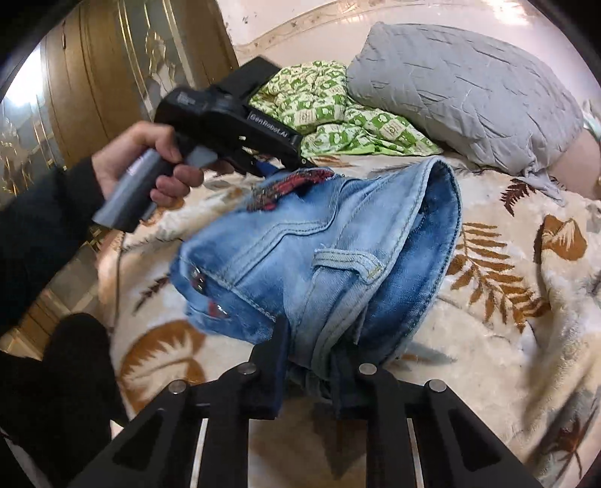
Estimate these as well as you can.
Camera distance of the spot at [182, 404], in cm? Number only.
5.6

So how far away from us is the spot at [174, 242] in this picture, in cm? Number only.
32.1

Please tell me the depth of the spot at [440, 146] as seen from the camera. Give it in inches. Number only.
14.6

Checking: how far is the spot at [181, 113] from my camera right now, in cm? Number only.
13.0

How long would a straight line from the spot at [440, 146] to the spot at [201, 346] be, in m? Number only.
0.523

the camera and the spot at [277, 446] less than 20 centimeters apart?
yes

